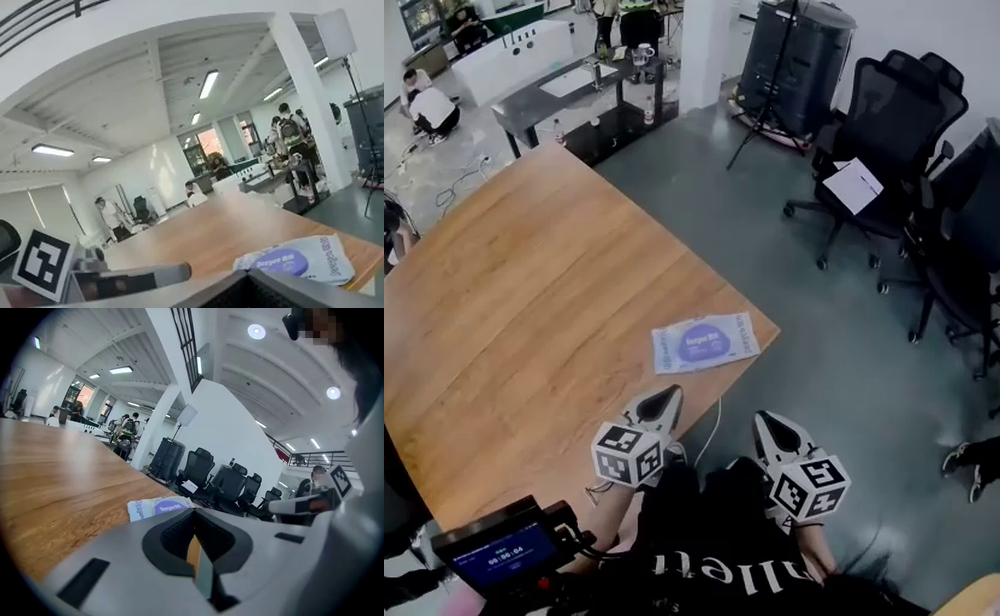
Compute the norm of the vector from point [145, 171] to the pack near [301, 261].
17.3 ft
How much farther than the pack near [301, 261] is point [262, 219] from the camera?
1.0 ft
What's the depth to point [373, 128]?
4.0 ft
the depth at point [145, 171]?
17.4 ft
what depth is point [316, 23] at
3.8 ft
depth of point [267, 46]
9.5 ft
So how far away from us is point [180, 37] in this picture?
7.5 ft
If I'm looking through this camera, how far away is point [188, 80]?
9.6 ft
